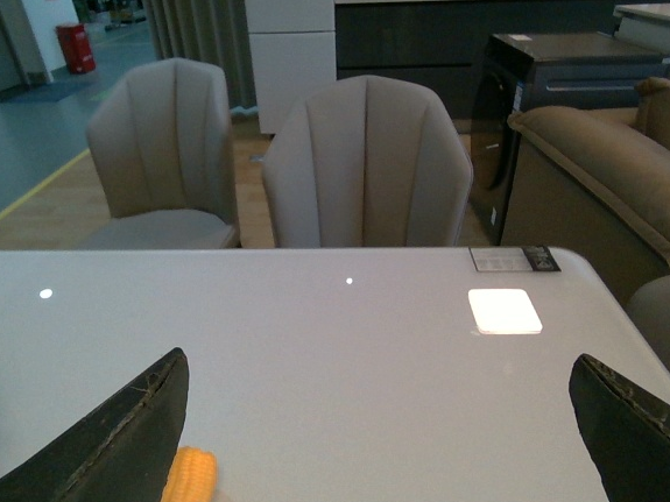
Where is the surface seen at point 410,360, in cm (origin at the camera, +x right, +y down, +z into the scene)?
(9.9, 14.3, 59.9)

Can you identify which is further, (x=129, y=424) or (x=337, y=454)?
(x=337, y=454)

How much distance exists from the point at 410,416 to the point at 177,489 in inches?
10.18

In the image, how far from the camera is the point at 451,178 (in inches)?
38.08

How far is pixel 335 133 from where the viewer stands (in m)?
1.025

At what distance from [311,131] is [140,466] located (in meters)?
0.992

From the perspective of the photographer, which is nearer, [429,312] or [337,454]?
[337,454]

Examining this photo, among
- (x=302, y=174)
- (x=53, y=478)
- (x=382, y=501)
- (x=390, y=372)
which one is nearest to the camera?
(x=53, y=478)

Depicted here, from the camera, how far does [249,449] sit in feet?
1.561

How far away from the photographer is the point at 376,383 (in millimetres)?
563

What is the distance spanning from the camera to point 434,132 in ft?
3.254

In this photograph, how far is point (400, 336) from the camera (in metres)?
0.640

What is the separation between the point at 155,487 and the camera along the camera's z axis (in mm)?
85

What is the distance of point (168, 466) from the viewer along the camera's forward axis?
90 mm

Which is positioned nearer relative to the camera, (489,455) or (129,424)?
(129,424)

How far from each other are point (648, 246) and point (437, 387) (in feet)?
2.627

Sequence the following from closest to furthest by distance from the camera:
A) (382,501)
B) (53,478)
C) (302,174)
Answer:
1. (53,478)
2. (382,501)
3. (302,174)

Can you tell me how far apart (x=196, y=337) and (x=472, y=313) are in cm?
39.9

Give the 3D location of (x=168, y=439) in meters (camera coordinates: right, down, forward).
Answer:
(-0.032, 0.037, 0.089)

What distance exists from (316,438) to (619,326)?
1.516 ft

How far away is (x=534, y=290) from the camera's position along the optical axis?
725 millimetres

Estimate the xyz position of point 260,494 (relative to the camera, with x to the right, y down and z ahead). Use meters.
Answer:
(-0.070, 0.230, 0.429)

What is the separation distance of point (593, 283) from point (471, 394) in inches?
13.43
